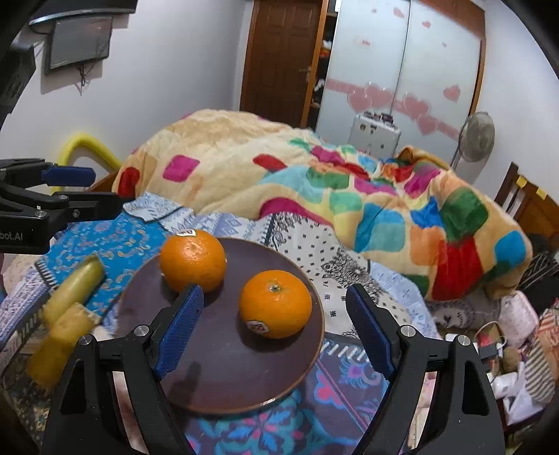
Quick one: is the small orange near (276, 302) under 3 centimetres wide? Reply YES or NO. NO
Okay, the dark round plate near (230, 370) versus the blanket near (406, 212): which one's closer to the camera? dark round plate
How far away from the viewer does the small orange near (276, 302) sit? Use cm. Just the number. 16.1
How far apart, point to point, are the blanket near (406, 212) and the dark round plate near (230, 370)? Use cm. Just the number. 52.6
